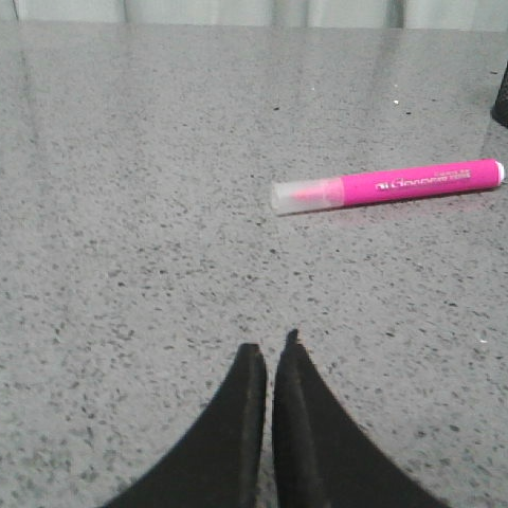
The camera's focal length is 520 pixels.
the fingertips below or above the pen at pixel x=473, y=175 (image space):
below
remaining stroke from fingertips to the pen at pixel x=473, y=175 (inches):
6.8
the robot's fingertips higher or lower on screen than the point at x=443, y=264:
lower
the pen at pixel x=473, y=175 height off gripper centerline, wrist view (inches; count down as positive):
-0.1
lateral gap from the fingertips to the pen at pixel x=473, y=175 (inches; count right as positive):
+4.3
